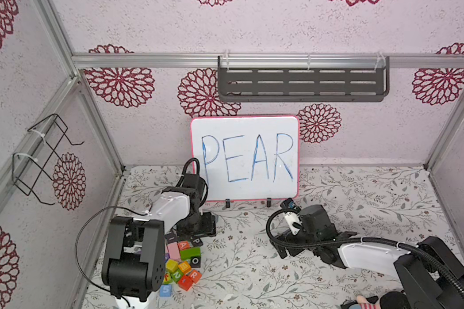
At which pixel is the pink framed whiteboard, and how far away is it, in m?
(241, 158), 1.070 m
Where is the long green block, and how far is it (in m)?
(186, 254), 0.995 m
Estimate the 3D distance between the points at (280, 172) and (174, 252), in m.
0.419
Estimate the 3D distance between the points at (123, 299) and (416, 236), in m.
0.873
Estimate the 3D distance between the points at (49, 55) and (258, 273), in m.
0.827
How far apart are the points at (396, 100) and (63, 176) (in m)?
1.050
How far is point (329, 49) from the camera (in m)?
0.945
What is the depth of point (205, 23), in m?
0.881
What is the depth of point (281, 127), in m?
1.061
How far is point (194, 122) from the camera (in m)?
1.042
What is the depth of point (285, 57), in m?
0.936
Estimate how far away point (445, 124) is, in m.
1.135
